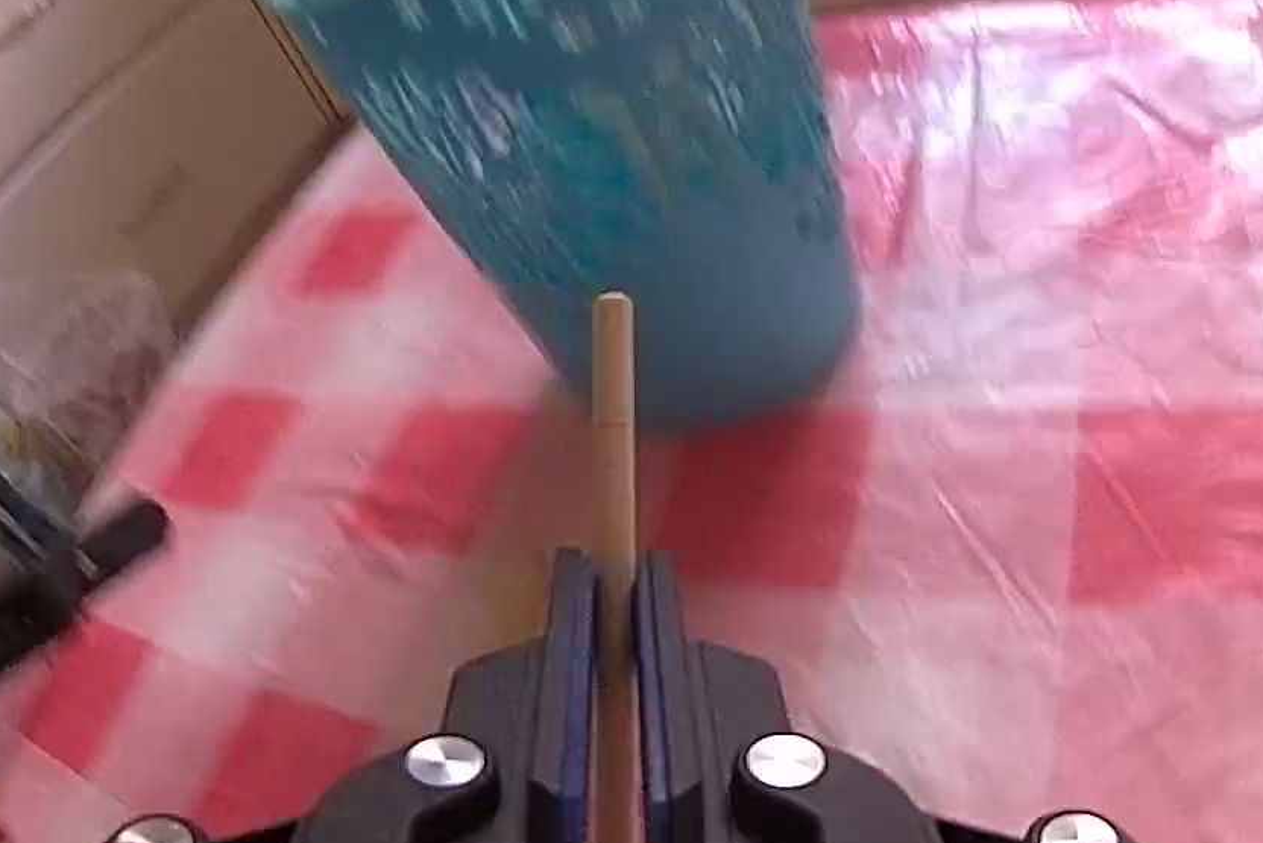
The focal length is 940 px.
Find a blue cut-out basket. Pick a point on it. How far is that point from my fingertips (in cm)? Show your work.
Where the fingertips would meet: pixel (624, 609), depth ≈ 12.9 cm
Blue cut-out basket: pixel (618, 157), depth ≈ 19.5 cm
Forward = object depth − fingertip depth = 19.5 − 12.9 = 6.6 cm
Right of the fingertips ≈ -0.1 cm
Down from the fingertips ≈ -7.7 cm
Straight-line distance = √(forward² + right² + down²) = √(6.6² + (-0.1)² + (-7.7)²) = 10.1 cm
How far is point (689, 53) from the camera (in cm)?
18.5
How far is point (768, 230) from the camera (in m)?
0.22
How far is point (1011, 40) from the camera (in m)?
0.34
